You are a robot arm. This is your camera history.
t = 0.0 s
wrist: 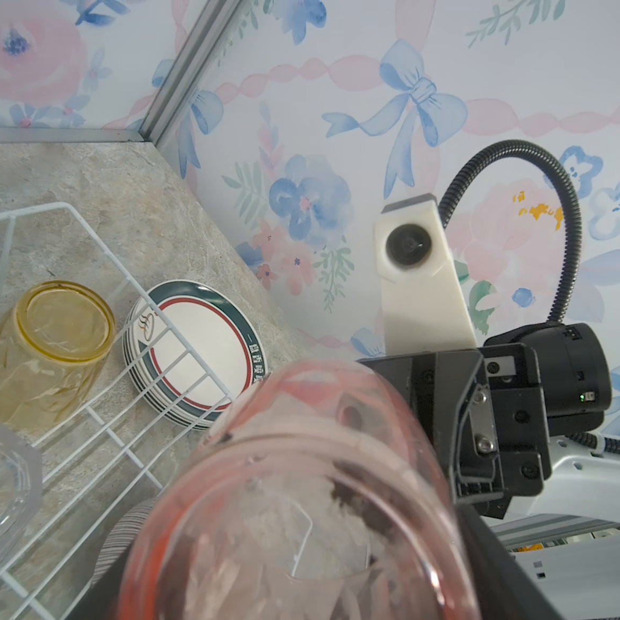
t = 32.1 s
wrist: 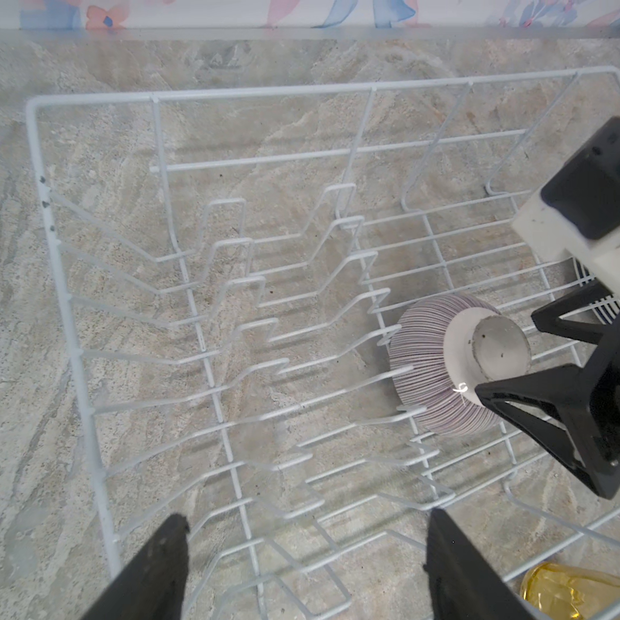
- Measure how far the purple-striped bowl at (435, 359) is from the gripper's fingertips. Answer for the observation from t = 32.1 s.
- Distance is 7.8 inches.
